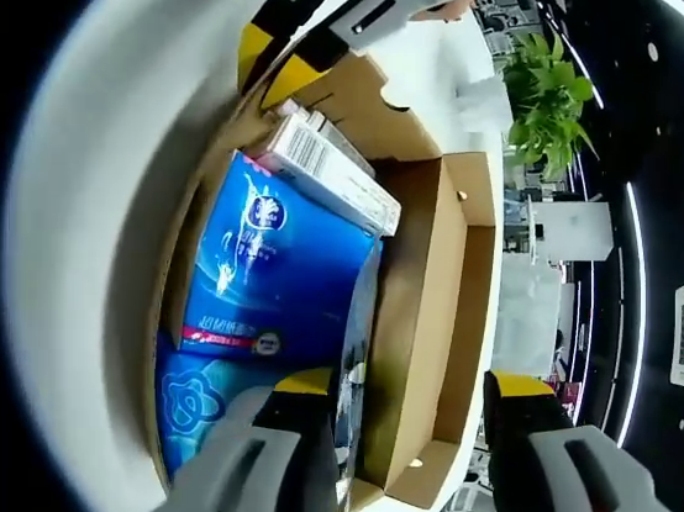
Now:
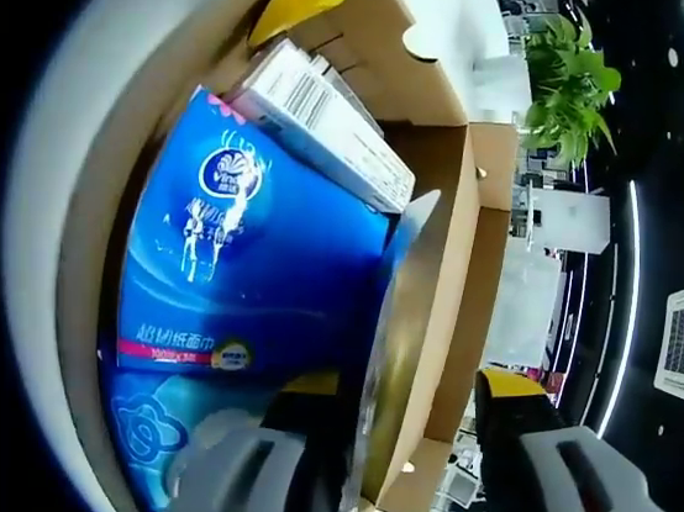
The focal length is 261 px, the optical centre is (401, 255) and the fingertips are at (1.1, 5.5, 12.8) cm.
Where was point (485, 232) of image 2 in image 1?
[473, 248]
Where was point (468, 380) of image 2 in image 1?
[470, 384]
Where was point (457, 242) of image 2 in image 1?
[442, 259]
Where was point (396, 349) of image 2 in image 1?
[392, 356]
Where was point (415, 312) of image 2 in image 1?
[406, 323]
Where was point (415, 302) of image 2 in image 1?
[405, 314]
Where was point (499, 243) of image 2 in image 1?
[487, 256]
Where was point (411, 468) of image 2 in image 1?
[419, 463]
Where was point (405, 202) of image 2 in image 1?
[394, 227]
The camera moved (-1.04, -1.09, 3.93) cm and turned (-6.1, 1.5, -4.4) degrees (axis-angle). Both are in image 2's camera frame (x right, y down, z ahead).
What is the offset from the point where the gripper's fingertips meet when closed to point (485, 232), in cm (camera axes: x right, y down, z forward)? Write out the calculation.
Same point in image 1: (473, 248)
Lens distortion: too large to triangulate
Depth ≈ 30.2 cm
Right of the camera ≈ 10.2 cm
Down from the camera ≈ -2.7 cm
Offset = (right, down, depth) − fingertips = (10.2, -2.7, 30.2) − (1.1, 5.5, 12.8) = (9.1, -8.2, 17.4) cm
Is that point where the fingertips would close? no
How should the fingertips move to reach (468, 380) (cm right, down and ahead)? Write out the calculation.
Same point in image 1: (470, 384)
Lens distortion: noticeable, but triangulation still works here
With the camera's turn undone = (470, 384) rotated by (6.1, -1.5, 4.4) degrees = (451, 355)
Disparity in y = 355 − 380 = -25 px
Pixels from centre = 355 − 255 = 100 px
Depth = (focal length × move down − pixels from centre × move ahead) ÷ disparity = (261 × (-1.09) − 100 × 3.93) ÷ (-25) = (-284.49 − 393) ÷ (-25) = -677.49 ÷ (-25) = 27.1 cm
Right of the camera ≈ 7.8 cm
Down from the camera ≈ 14.6 cm
Offset = (right, down, depth) − fingertips = (7.8, 14.6, 27.1) − (1.1, 5.5, 12.8) = (6.7, 9.1, 14.3) cm
Is that point where the fingertips would close? no
